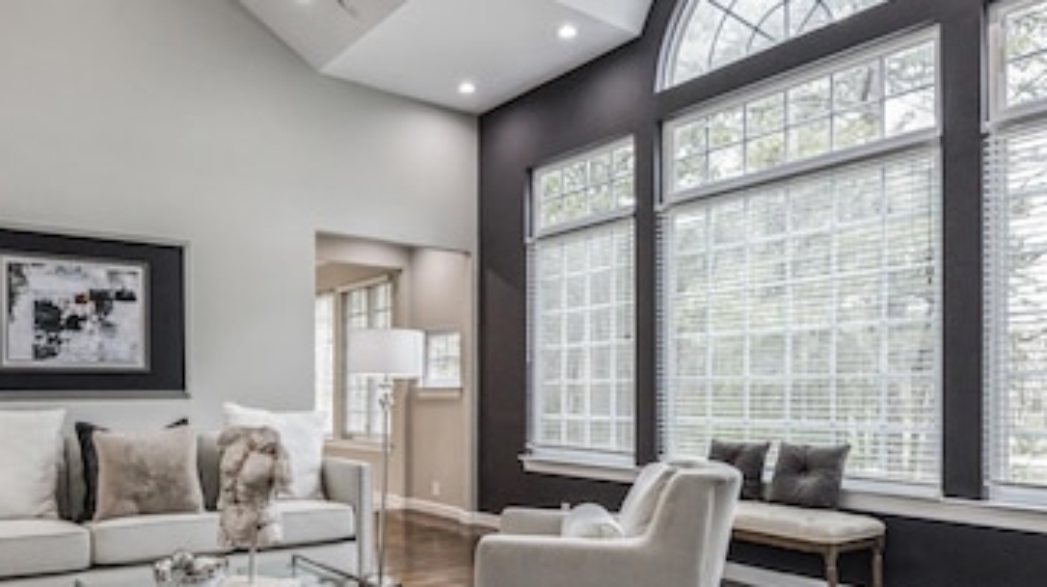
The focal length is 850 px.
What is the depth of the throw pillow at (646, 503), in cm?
310.8
